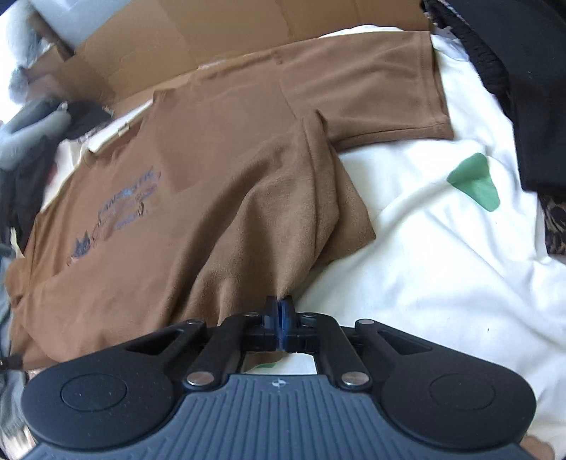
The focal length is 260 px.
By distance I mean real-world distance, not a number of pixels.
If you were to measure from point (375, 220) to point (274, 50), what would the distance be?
0.275m

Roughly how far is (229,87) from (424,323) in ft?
1.086

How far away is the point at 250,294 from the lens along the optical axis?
14.0 cm

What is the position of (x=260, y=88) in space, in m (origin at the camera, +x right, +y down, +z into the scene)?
(-0.022, -0.176, 0.267)

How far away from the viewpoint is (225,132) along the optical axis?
256 mm

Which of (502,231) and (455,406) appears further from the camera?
(502,231)

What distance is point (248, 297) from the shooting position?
0.140 metres

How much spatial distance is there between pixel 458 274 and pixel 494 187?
7.7 cm

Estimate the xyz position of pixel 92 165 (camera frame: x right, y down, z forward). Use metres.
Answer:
(-0.337, -0.137, 0.369)

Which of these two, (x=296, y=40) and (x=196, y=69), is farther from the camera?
(x=196, y=69)

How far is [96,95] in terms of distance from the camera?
51.8 centimetres

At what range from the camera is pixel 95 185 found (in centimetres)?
33.5

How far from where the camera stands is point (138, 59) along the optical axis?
41.5cm

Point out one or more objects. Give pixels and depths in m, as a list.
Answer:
- white sheet (442,265): 0.149 m

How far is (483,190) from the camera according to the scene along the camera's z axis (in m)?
0.151

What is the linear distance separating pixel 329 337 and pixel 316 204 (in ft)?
0.273

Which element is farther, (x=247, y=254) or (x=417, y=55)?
(x=417, y=55)

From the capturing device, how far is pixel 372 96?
0.682 feet
